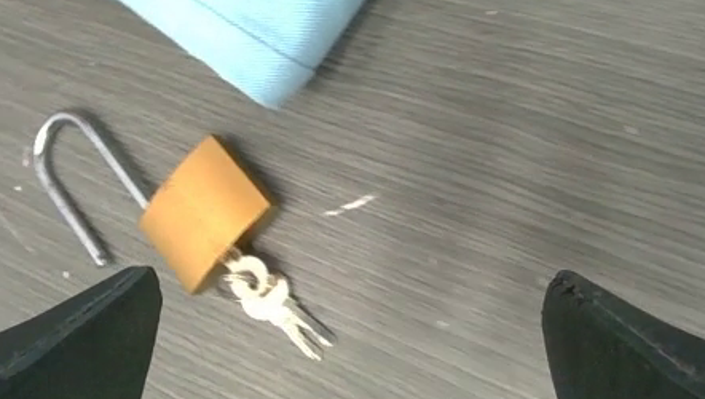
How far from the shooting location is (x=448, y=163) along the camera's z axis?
272mm

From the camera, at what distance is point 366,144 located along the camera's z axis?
0.936ft

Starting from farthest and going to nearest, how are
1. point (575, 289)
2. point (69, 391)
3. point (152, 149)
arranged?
point (152, 149) > point (575, 289) > point (69, 391)

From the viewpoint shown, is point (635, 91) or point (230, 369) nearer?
point (635, 91)

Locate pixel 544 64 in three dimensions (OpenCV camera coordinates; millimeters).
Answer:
(72, -51, 258)

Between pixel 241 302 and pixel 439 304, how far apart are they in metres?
0.090

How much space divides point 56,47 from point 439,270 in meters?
0.229

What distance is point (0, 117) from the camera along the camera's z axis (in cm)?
36.8

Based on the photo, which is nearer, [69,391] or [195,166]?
[69,391]

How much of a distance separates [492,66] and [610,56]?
43mm

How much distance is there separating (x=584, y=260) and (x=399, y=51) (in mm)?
109

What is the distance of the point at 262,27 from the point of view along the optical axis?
26.4cm

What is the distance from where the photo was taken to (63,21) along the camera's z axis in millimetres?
353

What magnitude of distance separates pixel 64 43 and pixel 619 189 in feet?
0.902

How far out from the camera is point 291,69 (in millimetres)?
262

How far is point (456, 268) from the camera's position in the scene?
26.9 cm

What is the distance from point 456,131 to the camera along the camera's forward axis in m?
0.271

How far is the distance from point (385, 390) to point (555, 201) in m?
0.101

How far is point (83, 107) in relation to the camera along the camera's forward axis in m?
0.346

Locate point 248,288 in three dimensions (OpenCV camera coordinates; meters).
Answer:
(-0.044, 0.038, 0.295)

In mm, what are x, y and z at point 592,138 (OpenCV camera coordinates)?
(88, -22, 250)

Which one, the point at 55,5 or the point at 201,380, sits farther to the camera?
the point at 55,5

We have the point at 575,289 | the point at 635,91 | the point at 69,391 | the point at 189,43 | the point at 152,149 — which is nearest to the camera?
the point at 69,391
